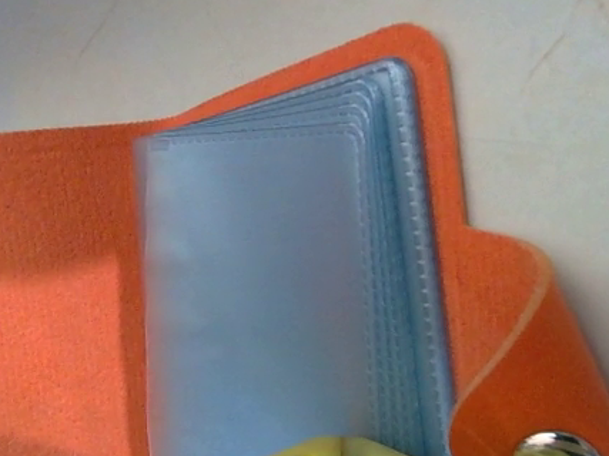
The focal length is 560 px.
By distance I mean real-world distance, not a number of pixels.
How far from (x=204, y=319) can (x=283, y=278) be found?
0.90 inches

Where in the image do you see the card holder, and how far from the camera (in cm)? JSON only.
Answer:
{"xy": [24, 295], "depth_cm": 13.0}

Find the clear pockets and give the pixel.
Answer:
(267, 295)

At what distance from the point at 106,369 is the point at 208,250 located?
4.3cm

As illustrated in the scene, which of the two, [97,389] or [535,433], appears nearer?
[535,433]

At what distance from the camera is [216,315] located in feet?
0.35

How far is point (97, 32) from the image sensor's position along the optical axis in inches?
5.83

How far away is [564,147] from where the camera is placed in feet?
0.23

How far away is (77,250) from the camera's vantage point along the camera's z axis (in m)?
0.13

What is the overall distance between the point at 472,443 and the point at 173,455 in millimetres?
74

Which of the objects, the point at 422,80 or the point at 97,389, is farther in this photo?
the point at 97,389

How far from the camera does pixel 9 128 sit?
7.89 inches

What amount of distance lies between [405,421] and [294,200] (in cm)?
4.0

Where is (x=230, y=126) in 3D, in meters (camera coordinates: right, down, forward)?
(-0.014, -0.019, 0.106)

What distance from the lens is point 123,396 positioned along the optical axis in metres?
0.13

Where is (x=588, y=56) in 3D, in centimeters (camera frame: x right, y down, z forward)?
(3.4, -2.0, 6.6)

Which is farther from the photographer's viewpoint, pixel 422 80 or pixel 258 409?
pixel 258 409

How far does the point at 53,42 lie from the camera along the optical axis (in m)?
0.17

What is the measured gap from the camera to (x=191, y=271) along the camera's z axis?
0.11 metres
